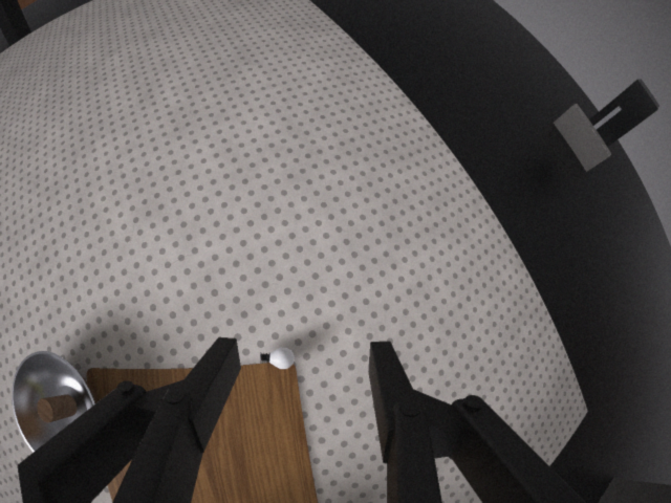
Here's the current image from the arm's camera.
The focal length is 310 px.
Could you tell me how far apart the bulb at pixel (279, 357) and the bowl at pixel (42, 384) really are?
The segment joining the bulb at pixel (279, 357) and the bowl at pixel (42, 384) has a length of 0.341m.
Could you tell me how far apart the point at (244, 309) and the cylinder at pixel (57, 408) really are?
The segment joining the point at (244, 309) and the cylinder at pixel (57, 408) has a length of 0.280m.
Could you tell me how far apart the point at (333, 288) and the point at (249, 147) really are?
The segment joining the point at (333, 288) and the point at (249, 147) has a length of 0.244m.
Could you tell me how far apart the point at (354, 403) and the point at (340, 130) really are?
The segment joining the point at (354, 403) and the point at (340, 130) has a length of 0.409m.
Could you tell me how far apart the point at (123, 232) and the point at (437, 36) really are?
The segment joining the point at (123, 232) and the point at (437, 36) has a length of 2.580m.
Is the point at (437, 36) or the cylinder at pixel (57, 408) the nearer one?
Between the point at (437, 36) and the cylinder at pixel (57, 408), the one closer to the camera is the cylinder at pixel (57, 408).
